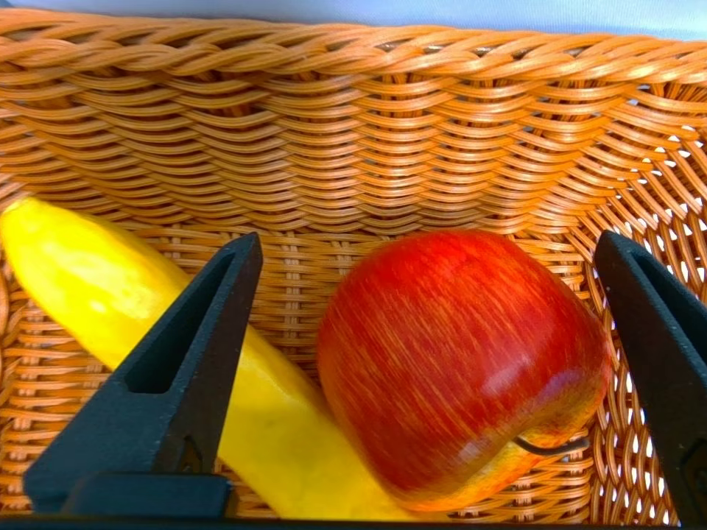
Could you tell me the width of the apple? About 7.1 cm across.
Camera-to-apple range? Looks like 11.6 cm.
